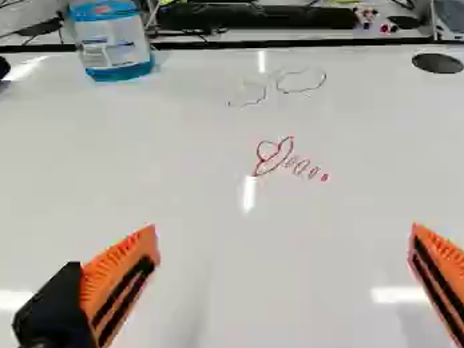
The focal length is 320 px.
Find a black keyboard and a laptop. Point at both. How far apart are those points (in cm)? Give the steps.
Black keyboard: pixel (182, 15), depth ≈ 69.5 cm
Laptop: pixel (452, 19), depth ≈ 71.9 cm
Difference across the image ≈ 60.4 cm
Depth difference = 71.9 − 69.5 = 2.4 cm
Total distance = √(difference across the image² + depth difference²) = √(60.4² + 2.4²) = 60.4 cm
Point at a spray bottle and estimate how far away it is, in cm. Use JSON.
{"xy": [99, 8], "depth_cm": 43.6}
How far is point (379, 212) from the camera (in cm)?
31.2
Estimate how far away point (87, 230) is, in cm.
28.8
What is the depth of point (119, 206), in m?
0.31
